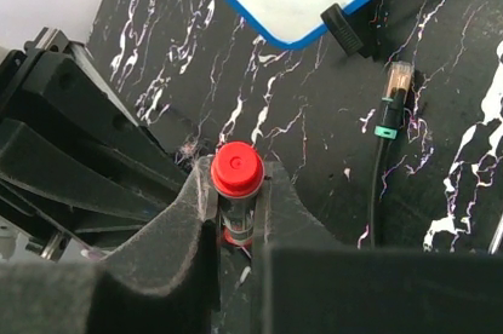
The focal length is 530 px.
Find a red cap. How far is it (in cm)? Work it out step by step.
Position in the image: (238, 167)
Edge pixels: (237, 142), (237, 196)
Apparent size = 196 - 142 = 54 px
Physical size ≈ 1.2 cm
Distance from the camera = focal length × physical size / apparent size = 530 × 1.2 / 54 = 11.8 cm
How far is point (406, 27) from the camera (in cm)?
31.7
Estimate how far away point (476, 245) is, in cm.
25.7
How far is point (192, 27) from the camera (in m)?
0.512
